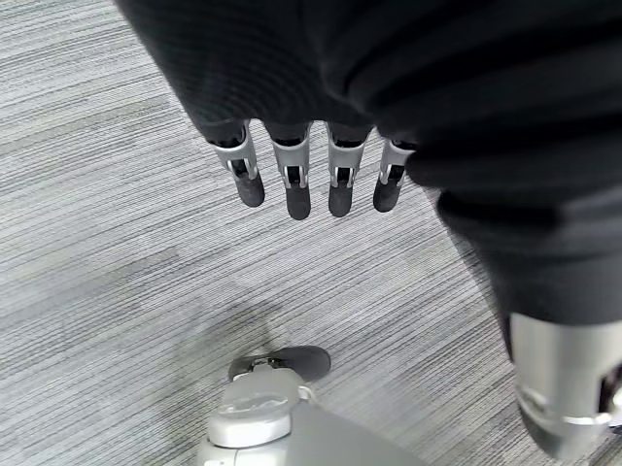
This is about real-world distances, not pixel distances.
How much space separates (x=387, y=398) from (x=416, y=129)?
22.75 inches

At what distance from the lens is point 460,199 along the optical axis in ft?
0.224

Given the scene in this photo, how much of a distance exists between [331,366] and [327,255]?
201mm

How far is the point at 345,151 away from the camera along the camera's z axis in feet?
0.486

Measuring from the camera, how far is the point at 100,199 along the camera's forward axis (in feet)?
1.704

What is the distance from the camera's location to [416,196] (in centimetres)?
63.9

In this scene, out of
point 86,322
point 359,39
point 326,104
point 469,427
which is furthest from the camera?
point 469,427

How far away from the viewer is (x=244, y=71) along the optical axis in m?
0.071

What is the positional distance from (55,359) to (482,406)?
73.0 cm

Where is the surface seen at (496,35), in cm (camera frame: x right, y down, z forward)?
(2.7, -3.3, 4.6)

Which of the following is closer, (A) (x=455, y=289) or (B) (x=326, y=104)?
(B) (x=326, y=104)

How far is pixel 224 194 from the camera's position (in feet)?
1.837

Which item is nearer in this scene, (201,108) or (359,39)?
(359,39)

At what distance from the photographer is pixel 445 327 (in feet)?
1.945

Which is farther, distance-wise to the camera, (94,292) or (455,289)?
(455,289)

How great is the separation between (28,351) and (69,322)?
2.68 inches

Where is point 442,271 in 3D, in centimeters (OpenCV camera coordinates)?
(25.3, 4.2, 61.7)

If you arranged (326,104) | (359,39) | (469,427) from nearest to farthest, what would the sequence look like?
(359,39), (326,104), (469,427)

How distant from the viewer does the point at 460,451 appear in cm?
55.0

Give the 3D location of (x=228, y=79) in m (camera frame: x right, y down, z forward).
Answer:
(-0.021, -0.041, 0.074)

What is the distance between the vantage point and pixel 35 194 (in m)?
0.502

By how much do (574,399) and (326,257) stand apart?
0.506 meters

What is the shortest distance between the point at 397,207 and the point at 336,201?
18.08 inches
